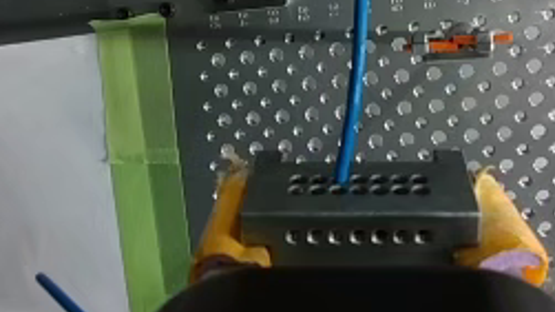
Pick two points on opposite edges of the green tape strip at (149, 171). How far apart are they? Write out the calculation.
Physical size ≈ 4.8 cm
Opposite edges: (113, 175), (179, 168)
Size in pixels = √((179 - 113)² + (175 - 168)²) = 66 px
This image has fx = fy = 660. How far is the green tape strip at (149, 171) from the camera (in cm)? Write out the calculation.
Depth = focal length · physical size / size in pixels = 660 · 4.8 / 66 = 48.0 cm
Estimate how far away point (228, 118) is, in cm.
44.0
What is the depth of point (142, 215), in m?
0.457
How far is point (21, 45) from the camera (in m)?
0.462
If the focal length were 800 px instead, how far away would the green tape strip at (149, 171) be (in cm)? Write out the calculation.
Depth = focal length · physical size / size in pixels = 800 · 4.8 / 66 = 58.2 cm
